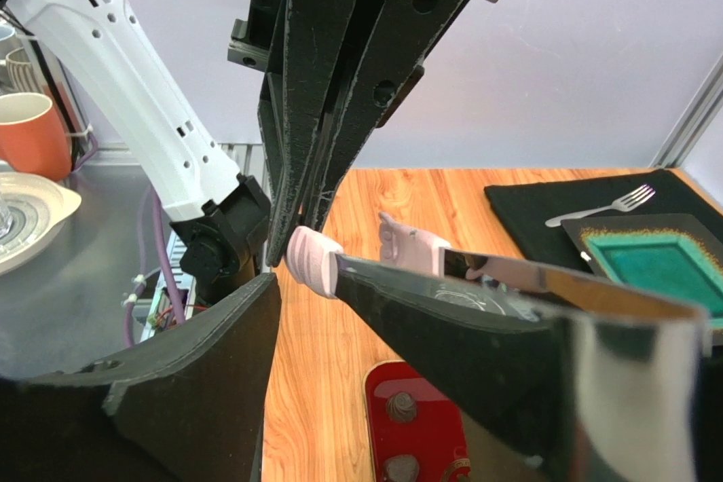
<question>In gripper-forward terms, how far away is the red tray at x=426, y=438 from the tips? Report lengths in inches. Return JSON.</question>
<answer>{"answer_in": 1.2}</answer>
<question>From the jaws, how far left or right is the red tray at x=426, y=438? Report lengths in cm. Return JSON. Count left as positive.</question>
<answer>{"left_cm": -6.0}</answer>
